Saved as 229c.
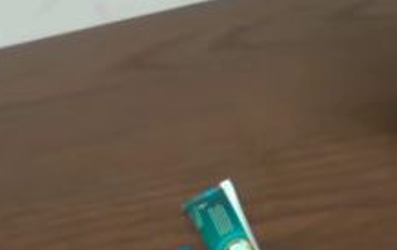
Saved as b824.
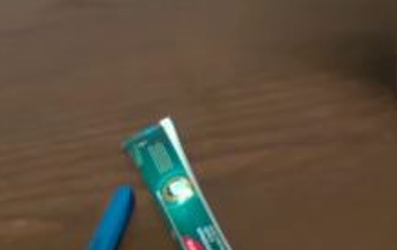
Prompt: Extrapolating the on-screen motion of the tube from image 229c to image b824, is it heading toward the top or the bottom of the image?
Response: the top

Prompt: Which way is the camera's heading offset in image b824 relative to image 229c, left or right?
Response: right

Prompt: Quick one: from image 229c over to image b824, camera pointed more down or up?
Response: down

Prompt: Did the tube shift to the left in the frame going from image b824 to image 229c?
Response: no

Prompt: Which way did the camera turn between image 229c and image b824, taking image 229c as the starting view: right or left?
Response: right

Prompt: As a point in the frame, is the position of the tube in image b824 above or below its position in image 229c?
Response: above

